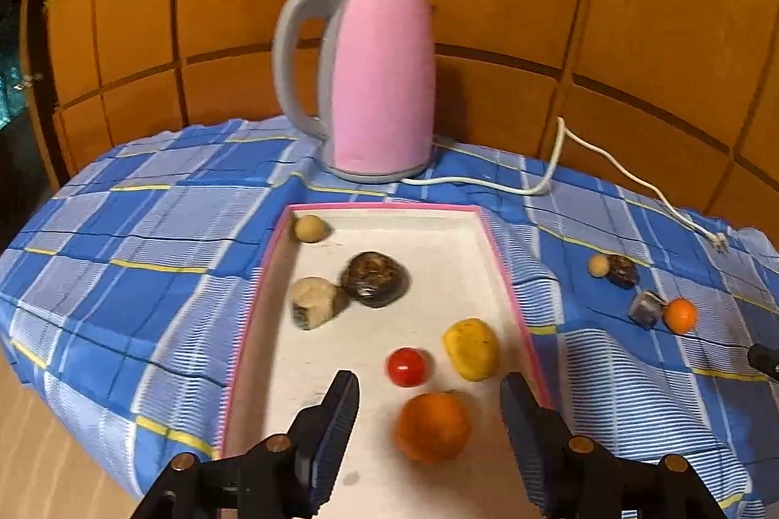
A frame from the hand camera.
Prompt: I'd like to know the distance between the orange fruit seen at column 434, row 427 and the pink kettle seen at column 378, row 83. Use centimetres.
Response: 33.0 cm

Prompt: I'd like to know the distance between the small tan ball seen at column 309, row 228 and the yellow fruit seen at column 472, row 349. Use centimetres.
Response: 18.7 cm

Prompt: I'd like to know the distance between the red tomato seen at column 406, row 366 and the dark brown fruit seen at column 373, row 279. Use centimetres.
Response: 7.8 cm

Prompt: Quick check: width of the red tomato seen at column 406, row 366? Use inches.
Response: 1.0 in

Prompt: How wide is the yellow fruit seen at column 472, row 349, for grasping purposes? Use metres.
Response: 0.035 m

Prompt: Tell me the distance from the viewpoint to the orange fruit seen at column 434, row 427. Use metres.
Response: 0.165 m

